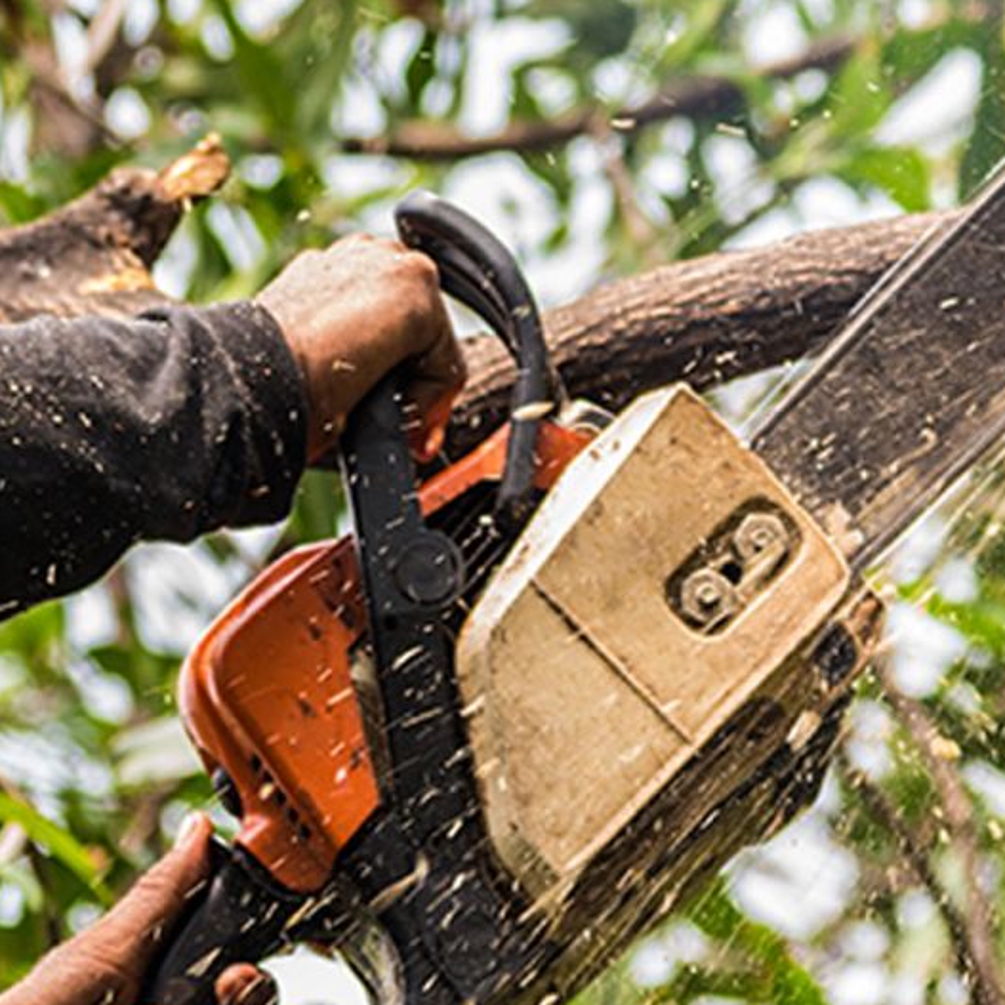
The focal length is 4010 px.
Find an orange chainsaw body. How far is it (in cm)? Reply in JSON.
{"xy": [307, 683], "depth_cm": 146.9}
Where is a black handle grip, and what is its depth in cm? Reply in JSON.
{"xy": [178, 984], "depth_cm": 149.9}
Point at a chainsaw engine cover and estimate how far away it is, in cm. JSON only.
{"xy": [653, 681], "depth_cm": 146.0}
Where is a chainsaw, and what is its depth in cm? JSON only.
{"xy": [615, 620], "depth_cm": 145.5}
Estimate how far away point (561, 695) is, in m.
1.454
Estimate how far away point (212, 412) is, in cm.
140.0
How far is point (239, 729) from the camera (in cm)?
145.3
